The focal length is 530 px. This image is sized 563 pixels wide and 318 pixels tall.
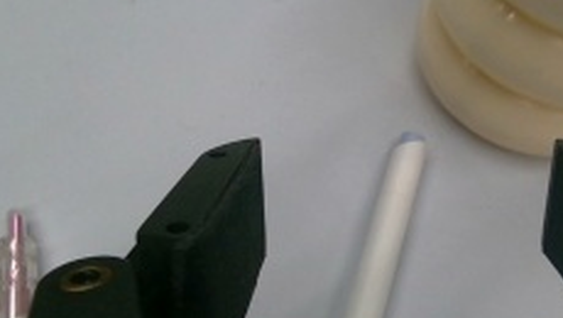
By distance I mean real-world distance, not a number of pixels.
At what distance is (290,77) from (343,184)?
0.180 ft

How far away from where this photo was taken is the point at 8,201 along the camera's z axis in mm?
208

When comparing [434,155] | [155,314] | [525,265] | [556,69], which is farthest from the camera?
[434,155]

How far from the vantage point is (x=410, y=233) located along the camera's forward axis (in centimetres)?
19.2

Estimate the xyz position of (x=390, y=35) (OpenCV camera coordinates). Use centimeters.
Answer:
(4.9, -5.6, 23.6)

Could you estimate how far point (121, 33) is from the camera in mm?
243

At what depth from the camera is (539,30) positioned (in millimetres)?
150

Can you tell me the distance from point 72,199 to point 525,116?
0.166 meters

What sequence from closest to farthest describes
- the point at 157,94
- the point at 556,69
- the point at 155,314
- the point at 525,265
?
the point at 155,314, the point at 556,69, the point at 525,265, the point at 157,94

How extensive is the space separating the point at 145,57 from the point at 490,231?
15.8 centimetres

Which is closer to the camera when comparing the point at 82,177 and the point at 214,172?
the point at 214,172

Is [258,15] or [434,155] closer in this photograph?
[434,155]

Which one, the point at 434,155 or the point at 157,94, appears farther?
the point at 157,94

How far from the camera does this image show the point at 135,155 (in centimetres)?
21.4

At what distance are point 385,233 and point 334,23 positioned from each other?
10.4cm

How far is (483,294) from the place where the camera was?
0.178 metres

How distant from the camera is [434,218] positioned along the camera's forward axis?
7.60 inches

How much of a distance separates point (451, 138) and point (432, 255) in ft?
0.169

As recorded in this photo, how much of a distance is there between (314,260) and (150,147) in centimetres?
7.8

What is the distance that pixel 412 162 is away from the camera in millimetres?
199

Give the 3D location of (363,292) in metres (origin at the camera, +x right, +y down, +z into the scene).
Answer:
(0.028, 0.046, 0.180)

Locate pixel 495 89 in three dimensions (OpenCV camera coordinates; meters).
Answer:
(0.076, -0.025, 0.179)

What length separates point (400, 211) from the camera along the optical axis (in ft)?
0.625
